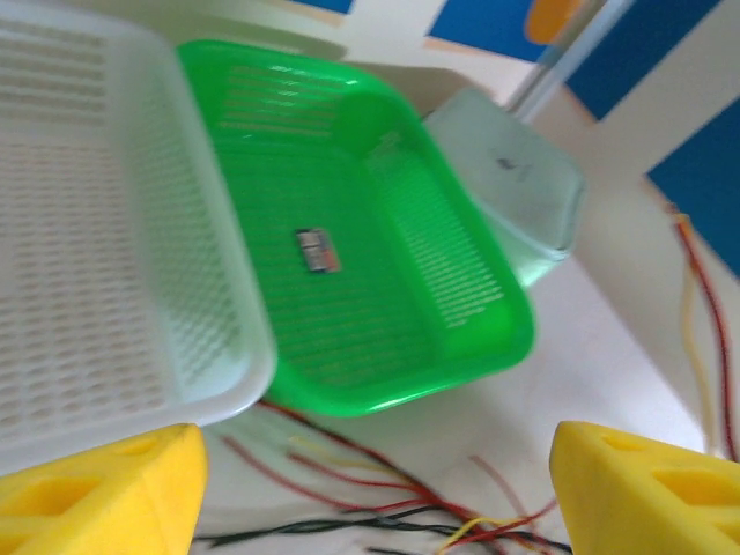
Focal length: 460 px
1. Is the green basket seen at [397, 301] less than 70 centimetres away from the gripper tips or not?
yep
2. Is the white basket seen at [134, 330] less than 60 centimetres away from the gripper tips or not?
yep
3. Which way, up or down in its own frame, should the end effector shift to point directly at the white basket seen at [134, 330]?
down
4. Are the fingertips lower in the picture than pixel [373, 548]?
nope
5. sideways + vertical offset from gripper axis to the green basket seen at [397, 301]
2.3 centimetres right, 15.4 centimetres down
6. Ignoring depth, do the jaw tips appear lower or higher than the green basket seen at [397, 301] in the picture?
lower
